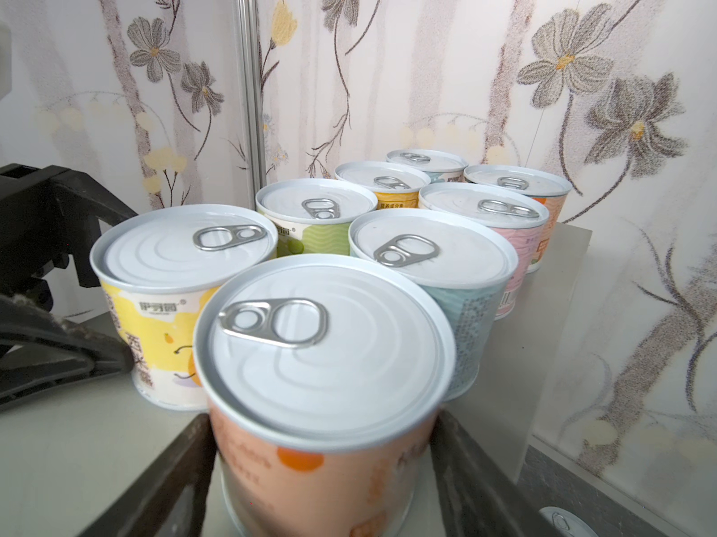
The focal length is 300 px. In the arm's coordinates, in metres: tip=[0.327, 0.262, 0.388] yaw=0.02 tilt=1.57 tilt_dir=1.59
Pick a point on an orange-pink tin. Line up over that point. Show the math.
Orange-pink tin: pixel (326, 349)
Going straight down, the gripper lands at: (318, 431)
Error right in the image: about 0.001 m
Error up in the image: about 0.003 m
Image right, in the arm's axes = (cos(yaw), sin(yaw)) = (cos(0.02), sin(0.02)) = (1.000, 0.020)
Image up, in the arm's axes = (-sin(yaw), cos(yaw)) = (-0.020, 1.000)
Move = error right * image right + error up * image up = 0.001 * (1.000, 0.020) + 0.003 * (-0.020, 1.000) = (0.001, 0.003) m
New position = tip + move = (0.327, 0.262) + (0.001, 0.003) = (0.328, 0.265) m
Length of the move = sqrt(0.001^2 + 0.003^2) = 0.003 m
Already lined up (within 0.02 m)? 0.003 < 0.02, so yes
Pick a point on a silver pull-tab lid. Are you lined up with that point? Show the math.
Silver pull-tab lid: pixel (261, 310)
Going straight down, the gripper lands at: (318, 431)
Error right in the image: about -0.019 m
Error up in the image: about 0.017 m
Image right, in the arm's axes = (cos(yaw), sin(yaw)) = (cos(0.02), sin(0.02)) = (1.000, 0.020)
Image up, in the arm's axes = (-sin(yaw), cos(yaw)) = (-0.020, 1.000)
Move = error right * image right + error up * image up = -0.019 * (1.000, 0.020) + 0.017 * (-0.020, 1.000) = (-0.019, 0.017) m
New position = tip + move = (0.327, 0.262) + (-0.019, 0.017) = (0.308, 0.279) m
Length of the move = sqrt((-0.019)^2 + 0.017^2) = 0.025 m
Lined up (within 0.02 m)? 0.025 >= 0.02, so no
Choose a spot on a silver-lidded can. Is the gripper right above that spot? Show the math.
Silver-lidded can: pixel (440, 249)
Going straight down, the gripper lands at: (318, 431)
Error right in the image: about 0.055 m
Error up in the image: about 0.066 m
Image right, in the arm's axes = (cos(yaw), sin(yaw)) = (cos(0.02), sin(0.02)) = (1.000, 0.020)
Image up, in the arm's axes = (-sin(yaw), cos(yaw)) = (-0.020, 1.000)
Move = error right * image right + error up * image up = 0.055 * (1.000, 0.020) + 0.066 * (-0.020, 1.000) = (0.054, 0.067) m
New position = tip + move = (0.327, 0.262) + (0.054, 0.067) = (0.381, 0.329) m
Length of the move = sqrt(0.054^2 + 0.067^2) = 0.086 m
Lined up (within 0.02 m)? 0.086 >= 0.02, so no
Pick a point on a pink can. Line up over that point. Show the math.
Pink can: pixel (514, 215)
Going straight down, the gripper lands at: (318, 431)
Error right in the image: about 0.114 m
Error up in the image: about 0.109 m
Image right, in the arm's axes = (cos(yaw), sin(yaw)) = (cos(0.02), sin(0.02)) = (1.000, 0.020)
Image up, in the arm's axes = (-sin(yaw), cos(yaw)) = (-0.020, 1.000)
Move = error right * image right + error up * image up = 0.114 * (1.000, 0.020) + 0.109 * (-0.020, 1.000) = (0.112, 0.111) m
New position = tip + move = (0.327, 0.262) + (0.112, 0.111) = (0.439, 0.373) m
Length of the move = sqrt(0.112^2 + 0.111^2) = 0.158 m
Already lined up (within 0.02 m)? 0.158 >= 0.02, so no
